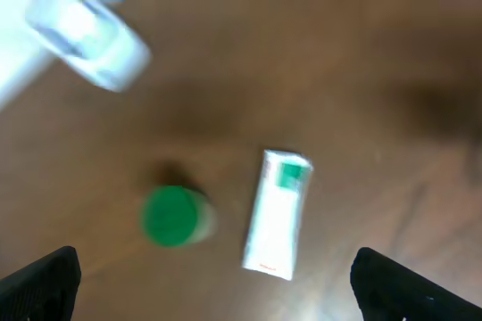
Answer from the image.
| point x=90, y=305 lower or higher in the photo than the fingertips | lower |
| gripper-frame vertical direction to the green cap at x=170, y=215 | down |
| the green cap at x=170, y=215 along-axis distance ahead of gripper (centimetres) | 17.6 |
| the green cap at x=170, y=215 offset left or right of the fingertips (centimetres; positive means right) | -4.4 |
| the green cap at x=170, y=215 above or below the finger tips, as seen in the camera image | above |
